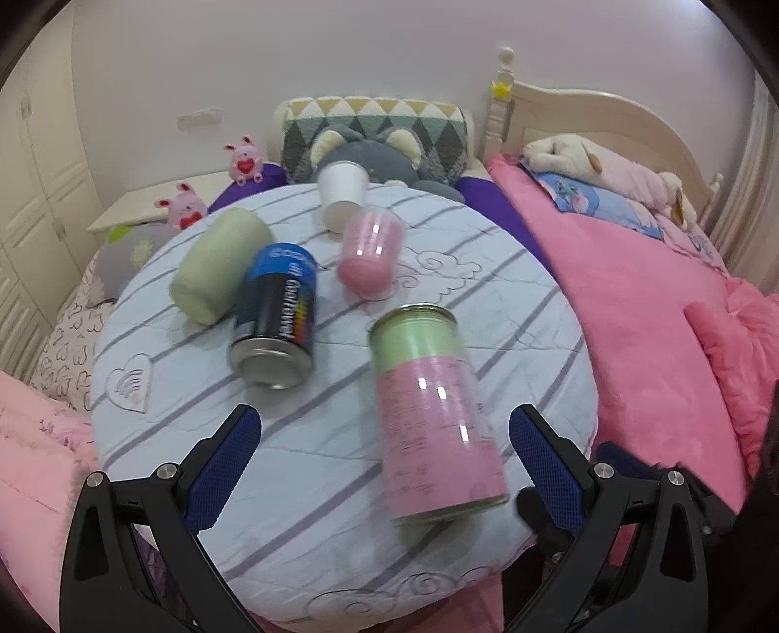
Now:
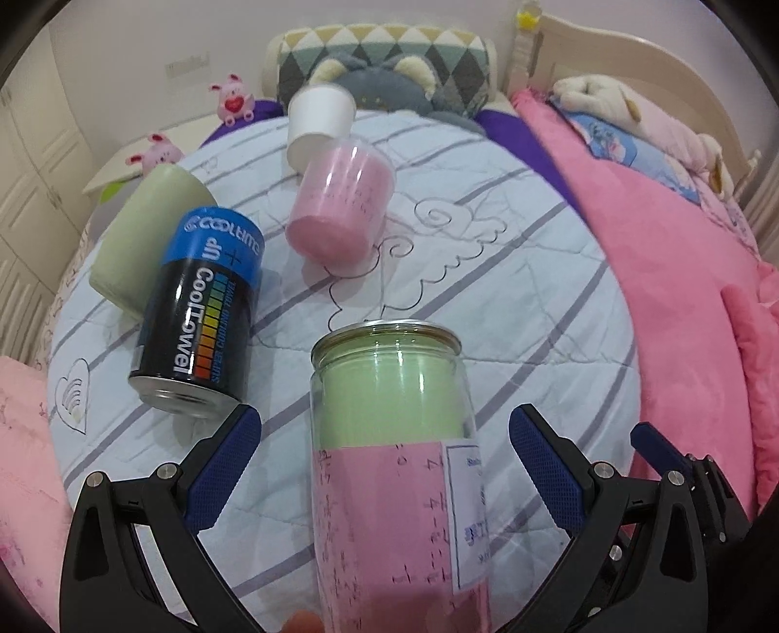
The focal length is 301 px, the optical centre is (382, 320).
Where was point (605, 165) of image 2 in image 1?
[570, 218]
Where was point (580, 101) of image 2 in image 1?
[547, 161]
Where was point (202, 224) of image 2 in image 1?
[284, 253]
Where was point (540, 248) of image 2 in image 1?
[505, 281]
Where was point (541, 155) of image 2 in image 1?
[512, 215]
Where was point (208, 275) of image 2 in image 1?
[296, 284]
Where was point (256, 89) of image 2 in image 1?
[263, 153]
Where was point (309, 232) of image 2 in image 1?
[353, 266]
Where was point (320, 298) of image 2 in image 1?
[358, 313]
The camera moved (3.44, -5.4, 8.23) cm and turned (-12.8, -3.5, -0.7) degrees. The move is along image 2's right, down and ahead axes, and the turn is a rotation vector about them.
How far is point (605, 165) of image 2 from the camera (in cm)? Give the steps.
In image 1: (570, 218)
Lens distortion: too large to triangulate
Depth ≈ 56.3 cm
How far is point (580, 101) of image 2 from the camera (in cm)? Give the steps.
In image 1: (547, 161)
Lens distortion: too large to triangulate
Depth ≈ 58.7 cm
